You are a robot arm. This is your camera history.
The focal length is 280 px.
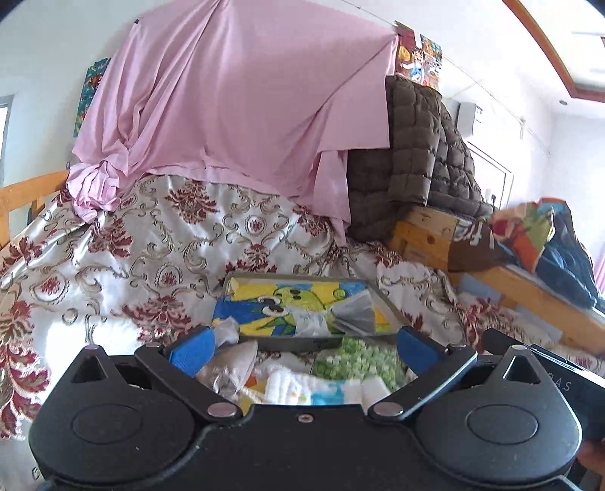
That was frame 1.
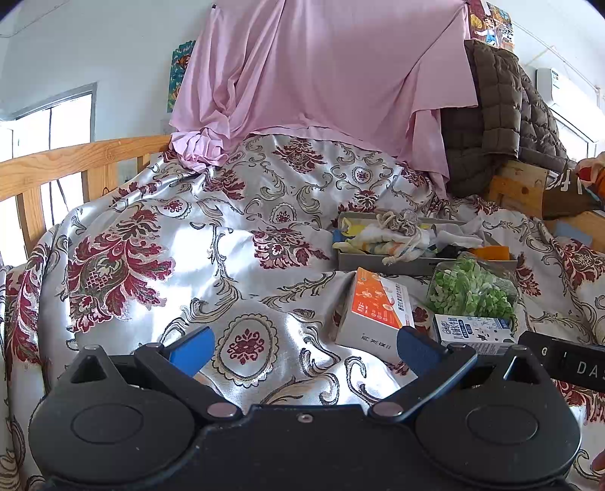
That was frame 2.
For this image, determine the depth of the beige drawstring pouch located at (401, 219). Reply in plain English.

Seen from the camera, the beige drawstring pouch located at (401, 219) lies at a depth of 44.9 cm.

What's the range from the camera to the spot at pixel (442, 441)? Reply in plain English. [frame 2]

The camera is separated from the spot at pixel (442, 441) by 4.6 cm.

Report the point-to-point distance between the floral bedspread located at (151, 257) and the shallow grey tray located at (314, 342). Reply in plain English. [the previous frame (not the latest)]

Between the floral bedspread located at (151, 257) and the shallow grey tray located at (314, 342), the distance is 41.3 cm.

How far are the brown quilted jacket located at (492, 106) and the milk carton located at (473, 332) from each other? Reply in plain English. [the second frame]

The actual distance between the brown quilted jacket located at (492, 106) and the milk carton located at (473, 332) is close to 84.6 cm.

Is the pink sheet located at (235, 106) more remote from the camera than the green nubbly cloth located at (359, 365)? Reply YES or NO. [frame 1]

YES

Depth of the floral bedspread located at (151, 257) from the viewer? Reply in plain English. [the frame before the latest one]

The camera depth at the floral bedspread located at (151, 257) is 57.8 cm.

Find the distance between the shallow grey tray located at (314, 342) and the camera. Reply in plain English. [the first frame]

The shallow grey tray located at (314, 342) has a depth from the camera of 45.5 cm.

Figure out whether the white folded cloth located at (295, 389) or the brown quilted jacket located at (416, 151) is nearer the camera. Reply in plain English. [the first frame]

Weighing the brown quilted jacket located at (416, 151) against the white folded cloth located at (295, 389) for camera distance, the nearer is the white folded cloth.

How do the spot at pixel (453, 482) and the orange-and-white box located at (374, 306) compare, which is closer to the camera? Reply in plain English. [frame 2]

Out of the spot at pixel (453, 482) and the orange-and-white box located at (374, 306), closest to the camera is the spot at pixel (453, 482).

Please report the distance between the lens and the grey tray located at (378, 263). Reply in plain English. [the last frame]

Relative to the camera, the grey tray located at (378, 263) sits at a depth of 46.3 cm.

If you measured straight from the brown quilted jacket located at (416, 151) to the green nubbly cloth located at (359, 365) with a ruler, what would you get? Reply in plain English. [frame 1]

The 3D distance between the brown quilted jacket located at (416, 151) and the green nubbly cloth located at (359, 365) comes to 71.7 cm.

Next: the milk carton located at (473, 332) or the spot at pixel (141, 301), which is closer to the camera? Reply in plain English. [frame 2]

Weighing the milk carton located at (473, 332) against the spot at pixel (141, 301) for camera distance, the nearer is the spot at pixel (141, 301).

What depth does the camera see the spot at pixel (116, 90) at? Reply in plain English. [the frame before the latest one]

The z-distance from the camera to the spot at pixel (116, 90) is 80.6 cm.

